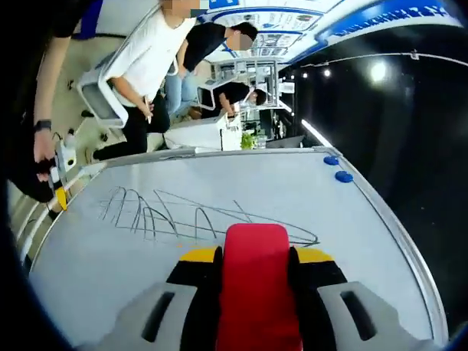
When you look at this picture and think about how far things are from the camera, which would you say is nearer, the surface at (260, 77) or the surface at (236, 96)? the surface at (236, 96)
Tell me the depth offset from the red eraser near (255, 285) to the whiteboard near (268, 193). approximately 11 cm
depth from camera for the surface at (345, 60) approximately 181 cm
